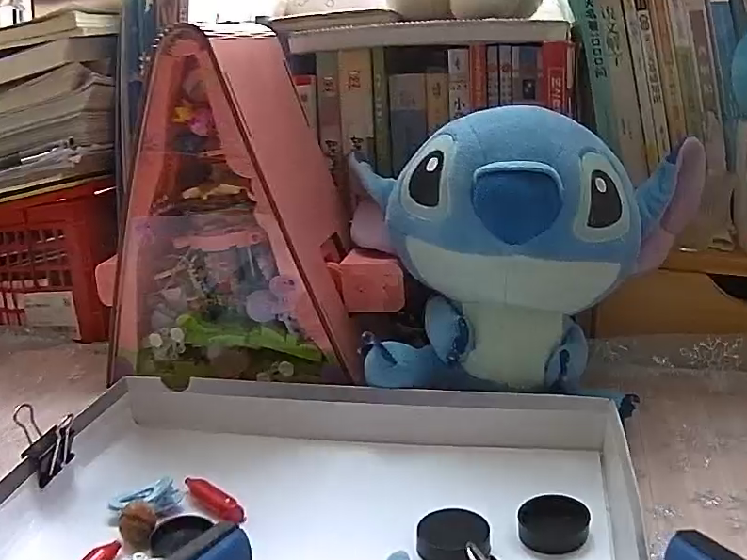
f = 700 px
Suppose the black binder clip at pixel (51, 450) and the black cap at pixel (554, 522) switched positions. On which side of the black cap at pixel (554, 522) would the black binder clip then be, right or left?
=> Right.
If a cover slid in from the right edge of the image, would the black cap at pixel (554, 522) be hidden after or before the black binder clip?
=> Before.
